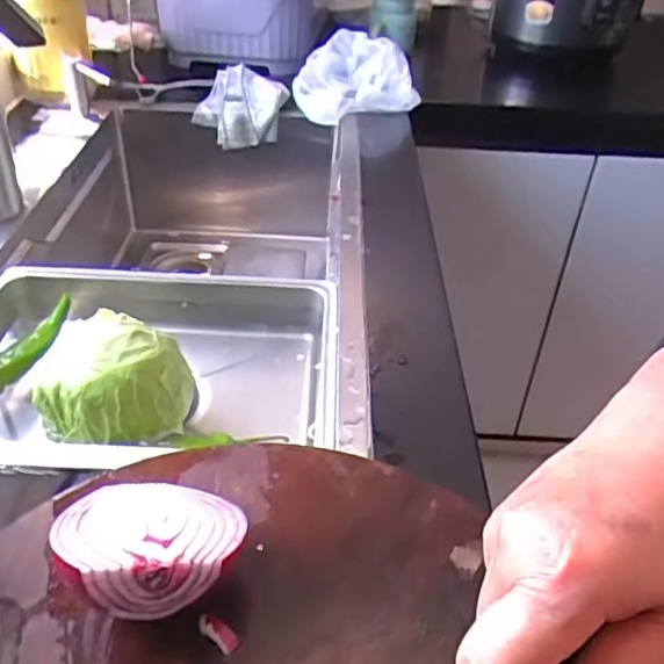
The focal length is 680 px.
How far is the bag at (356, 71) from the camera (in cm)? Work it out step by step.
Endpoints: (291, 92), (418, 92)
Actual span ≈ 20.9 cm
Apparent span = 418 - 291 = 127 px
Depth = focal length · actual span / apparent span = 680 · 20.9 / 127 = 111.9 cm
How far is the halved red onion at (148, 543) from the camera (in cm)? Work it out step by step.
Endpoints: (48, 534), (246, 534)
Actual span ≈ 10.0 cm
Apparent span = 246 - 48 = 198 px
Depth = focal length · actual span / apparent span = 680 · 10.0 / 198 = 34.3 cm
